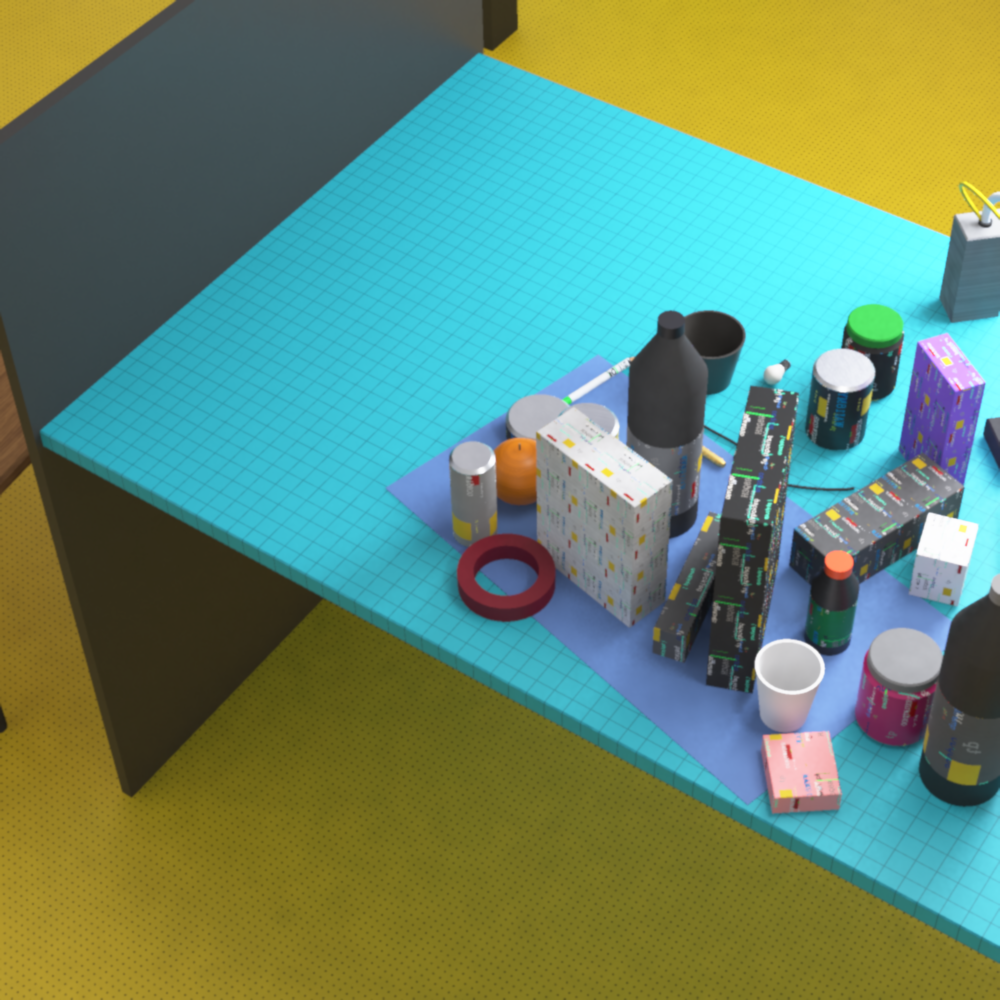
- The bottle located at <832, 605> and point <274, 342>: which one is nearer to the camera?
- the bottle located at <832, 605>
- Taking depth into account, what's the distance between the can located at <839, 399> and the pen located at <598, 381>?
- 0.32 m
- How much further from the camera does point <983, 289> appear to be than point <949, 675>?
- 0.59 m
